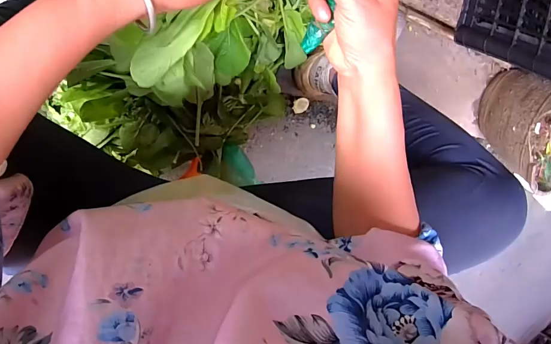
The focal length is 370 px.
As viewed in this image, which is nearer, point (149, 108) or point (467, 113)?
point (149, 108)

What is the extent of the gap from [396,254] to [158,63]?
0.849 ft

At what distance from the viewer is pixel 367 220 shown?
1.082ft

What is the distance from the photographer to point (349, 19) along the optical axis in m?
0.253

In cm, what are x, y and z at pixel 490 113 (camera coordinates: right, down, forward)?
(56.9, -14.0, 84.5)

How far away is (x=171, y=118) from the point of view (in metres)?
0.475

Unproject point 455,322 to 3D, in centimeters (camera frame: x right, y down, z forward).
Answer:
(10.1, 8.5, 17.6)

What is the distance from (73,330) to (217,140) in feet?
1.311

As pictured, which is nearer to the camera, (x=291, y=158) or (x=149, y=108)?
(x=149, y=108)

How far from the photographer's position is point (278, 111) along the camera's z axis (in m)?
0.626

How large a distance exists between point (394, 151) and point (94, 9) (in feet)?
0.842

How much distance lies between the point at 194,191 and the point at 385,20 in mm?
231

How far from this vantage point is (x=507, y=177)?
404mm

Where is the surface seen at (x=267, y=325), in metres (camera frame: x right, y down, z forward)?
(-0.003, 0.076, 0.169)

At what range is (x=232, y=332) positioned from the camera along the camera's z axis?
0.513ft

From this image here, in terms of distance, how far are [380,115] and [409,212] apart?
10.2 centimetres

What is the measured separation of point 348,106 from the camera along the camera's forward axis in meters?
0.311

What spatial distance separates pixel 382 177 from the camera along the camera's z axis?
0.316 metres

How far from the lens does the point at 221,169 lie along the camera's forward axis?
0.551 metres

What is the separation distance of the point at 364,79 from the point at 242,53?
0.237m
